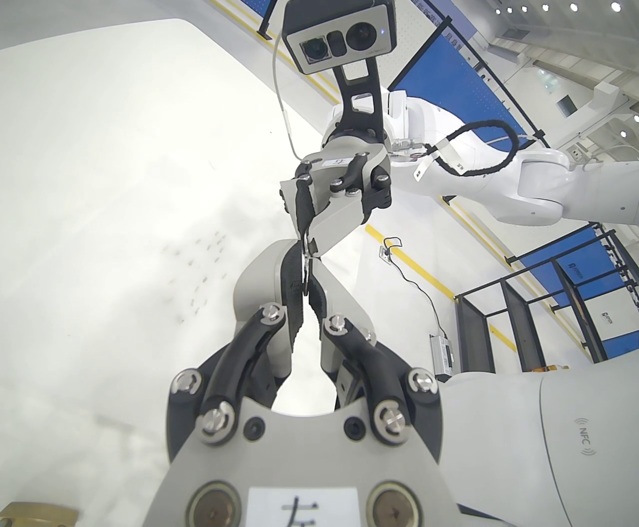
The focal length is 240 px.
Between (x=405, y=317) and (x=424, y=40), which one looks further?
(x=424, y=40)

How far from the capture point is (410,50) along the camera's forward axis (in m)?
2.148

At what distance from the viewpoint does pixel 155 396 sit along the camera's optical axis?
0.199 metres

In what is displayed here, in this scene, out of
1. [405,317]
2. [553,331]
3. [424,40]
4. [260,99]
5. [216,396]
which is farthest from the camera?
[553,331]

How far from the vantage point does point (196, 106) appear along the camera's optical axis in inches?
14.93

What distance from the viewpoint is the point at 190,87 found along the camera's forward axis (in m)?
0.390

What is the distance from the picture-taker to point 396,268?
1.838 m

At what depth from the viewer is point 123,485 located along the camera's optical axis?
163 millimetres

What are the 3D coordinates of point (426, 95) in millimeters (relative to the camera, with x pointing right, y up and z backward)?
(1186, 1720, -2344)

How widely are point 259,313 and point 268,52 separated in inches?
123.02

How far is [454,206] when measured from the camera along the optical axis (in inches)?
133.34

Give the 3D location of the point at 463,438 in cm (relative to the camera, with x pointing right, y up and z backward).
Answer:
(19.7, -22.5, -29.1)

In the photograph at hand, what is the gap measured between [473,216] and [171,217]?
420.8 cm

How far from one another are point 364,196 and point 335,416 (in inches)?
5.40

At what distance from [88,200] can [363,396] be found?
308 millimetres

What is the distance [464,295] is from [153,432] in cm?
240.0

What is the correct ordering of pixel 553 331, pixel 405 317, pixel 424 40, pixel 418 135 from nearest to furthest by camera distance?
pixel 418 135 < pixel 405 317 < pixel 424 40 < pixel 553 331

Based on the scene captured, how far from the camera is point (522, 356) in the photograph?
1417 millimetres

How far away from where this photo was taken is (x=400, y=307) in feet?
5.420

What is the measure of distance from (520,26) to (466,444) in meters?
5.779

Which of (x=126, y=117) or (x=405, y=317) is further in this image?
(x=405, y=317)

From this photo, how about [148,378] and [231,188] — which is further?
[231,188]

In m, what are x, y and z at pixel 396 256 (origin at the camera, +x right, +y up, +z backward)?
(0.691, 0.064, -1.907)
